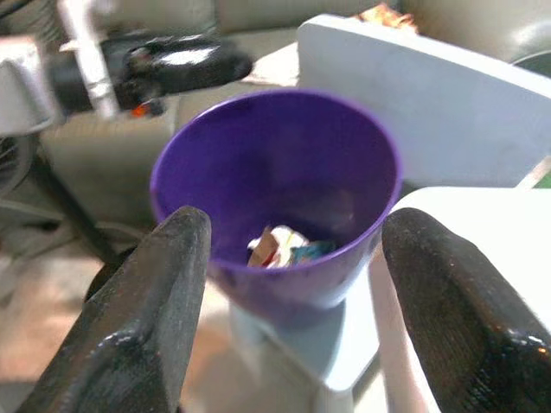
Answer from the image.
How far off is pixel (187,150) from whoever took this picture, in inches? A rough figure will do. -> 18 inches
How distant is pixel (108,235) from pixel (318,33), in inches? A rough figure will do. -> 31 inches
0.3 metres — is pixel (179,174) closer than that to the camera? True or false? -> false
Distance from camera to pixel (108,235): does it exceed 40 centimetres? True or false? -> true
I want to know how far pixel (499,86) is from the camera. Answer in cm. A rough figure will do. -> 37 centimetres
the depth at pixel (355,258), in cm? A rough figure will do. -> 34 centimetres
